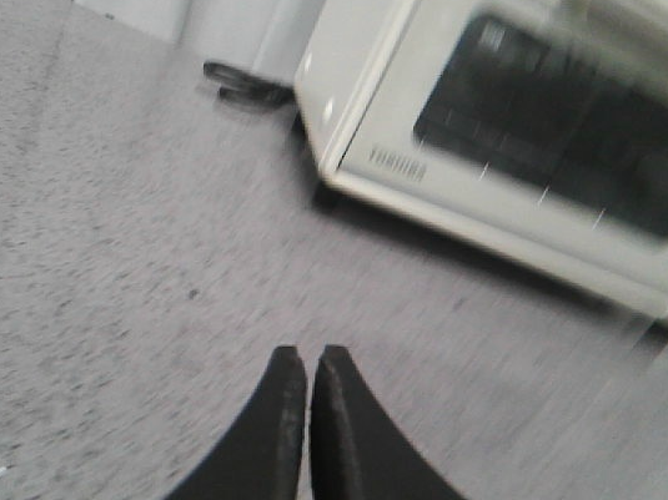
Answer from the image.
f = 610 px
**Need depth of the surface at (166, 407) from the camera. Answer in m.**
0.214 meters

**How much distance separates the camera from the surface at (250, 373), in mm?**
247 millimeters

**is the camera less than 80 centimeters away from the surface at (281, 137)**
yes

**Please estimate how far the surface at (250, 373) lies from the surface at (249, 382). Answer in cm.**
0.5 centimeters

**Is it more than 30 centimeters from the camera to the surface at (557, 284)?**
yes

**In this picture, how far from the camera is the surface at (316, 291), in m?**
0.324 meters

